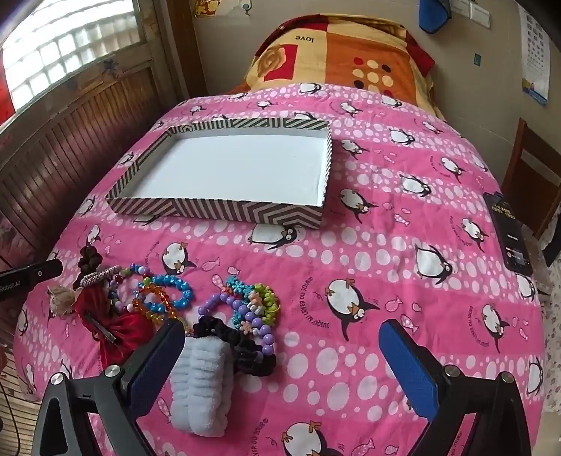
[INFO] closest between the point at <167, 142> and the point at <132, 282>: The point at <132, 282>.
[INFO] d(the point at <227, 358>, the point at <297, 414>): 75mm.
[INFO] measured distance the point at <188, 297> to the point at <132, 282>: 89mm.
